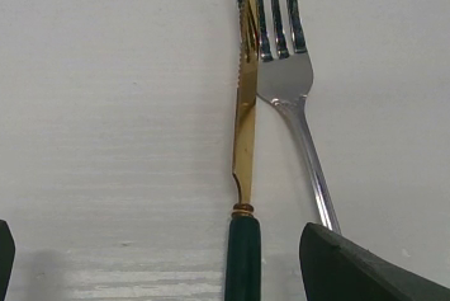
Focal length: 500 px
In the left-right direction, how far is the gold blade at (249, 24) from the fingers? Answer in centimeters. 3.9 centimeters to the right
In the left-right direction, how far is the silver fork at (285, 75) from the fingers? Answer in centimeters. 5.3 centimeters to the right
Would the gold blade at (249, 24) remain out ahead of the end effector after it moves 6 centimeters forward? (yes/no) Yes
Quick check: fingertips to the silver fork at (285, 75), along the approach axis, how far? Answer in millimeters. About 73 millimeters
